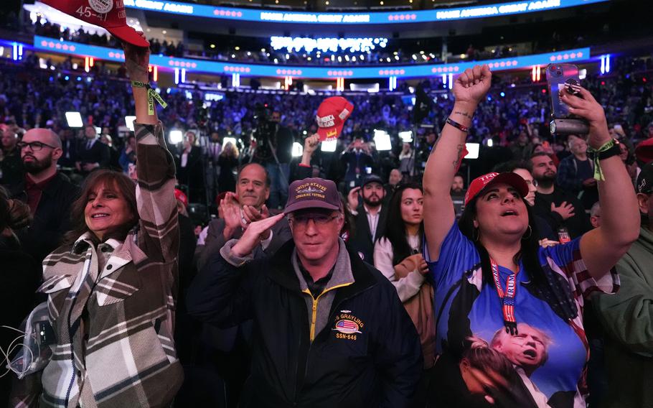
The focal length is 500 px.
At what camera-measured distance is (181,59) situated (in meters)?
32.4

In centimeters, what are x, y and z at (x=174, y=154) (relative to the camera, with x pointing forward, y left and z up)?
(1029, 312, 102)

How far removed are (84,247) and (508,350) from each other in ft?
5.82

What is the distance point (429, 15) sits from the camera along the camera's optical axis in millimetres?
33156

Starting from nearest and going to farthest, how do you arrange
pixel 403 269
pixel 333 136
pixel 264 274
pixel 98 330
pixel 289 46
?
pixel 98 330 → pixel 264 274 → pixel 403 269 → pixel 333 136 → pixel 289 46

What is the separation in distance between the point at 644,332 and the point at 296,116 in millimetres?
26991

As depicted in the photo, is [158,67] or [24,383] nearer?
[24,383]

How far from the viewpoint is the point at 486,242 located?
2.20 m

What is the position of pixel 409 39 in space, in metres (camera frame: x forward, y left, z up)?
(36.41, -6.00, 11.87)

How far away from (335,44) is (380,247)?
113 ft

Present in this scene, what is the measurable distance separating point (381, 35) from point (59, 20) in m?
21.2

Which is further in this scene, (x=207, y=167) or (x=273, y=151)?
(x=207, y=167)

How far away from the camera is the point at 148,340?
196 cm

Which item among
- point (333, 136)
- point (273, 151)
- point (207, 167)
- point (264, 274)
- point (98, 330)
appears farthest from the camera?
point (207, 167)

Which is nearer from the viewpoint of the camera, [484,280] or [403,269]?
[484,280]

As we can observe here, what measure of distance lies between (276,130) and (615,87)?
19930 mm

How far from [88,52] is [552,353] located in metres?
32.4

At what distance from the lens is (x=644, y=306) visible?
2053mm

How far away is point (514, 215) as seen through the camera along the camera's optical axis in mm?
2104

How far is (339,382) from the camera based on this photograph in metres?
2.05

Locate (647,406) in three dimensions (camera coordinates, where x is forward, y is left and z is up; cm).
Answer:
(204, -131, -82)

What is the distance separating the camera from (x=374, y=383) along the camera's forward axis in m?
2.18

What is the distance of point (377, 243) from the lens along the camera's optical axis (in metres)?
3.45
